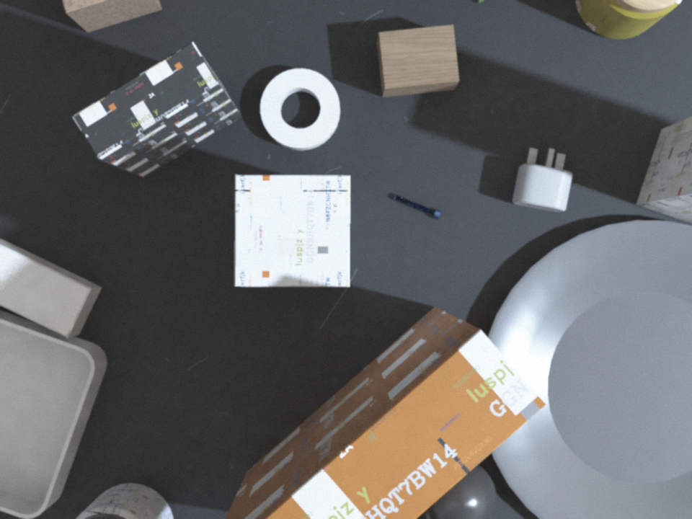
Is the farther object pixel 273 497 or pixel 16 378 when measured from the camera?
pixel 16 378

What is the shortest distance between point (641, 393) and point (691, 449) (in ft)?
0.194

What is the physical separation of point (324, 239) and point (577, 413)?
1.013 ft

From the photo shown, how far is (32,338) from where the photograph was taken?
910 mm

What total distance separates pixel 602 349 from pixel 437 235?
158 millimetres

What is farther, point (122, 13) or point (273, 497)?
point (122, 13)

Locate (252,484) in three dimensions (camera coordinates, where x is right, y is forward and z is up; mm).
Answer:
(-65, 798, -155)

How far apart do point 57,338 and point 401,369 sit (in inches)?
11.72

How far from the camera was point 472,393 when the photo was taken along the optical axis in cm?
60.3

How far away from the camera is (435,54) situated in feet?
2.850

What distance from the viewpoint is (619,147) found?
913mm

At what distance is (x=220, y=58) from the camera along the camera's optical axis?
91.4 centimetres

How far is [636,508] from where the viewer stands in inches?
35.55

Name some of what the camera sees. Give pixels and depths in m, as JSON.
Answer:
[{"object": "plug", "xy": [543, 183], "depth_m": 0.875}, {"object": "block", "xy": [417, 60], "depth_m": 0.869}]

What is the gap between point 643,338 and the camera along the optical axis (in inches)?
35.79

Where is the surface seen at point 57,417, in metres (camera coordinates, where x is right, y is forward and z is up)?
(-0.228, 0.910, -0.124)

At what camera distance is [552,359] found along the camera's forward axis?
2.982 feet
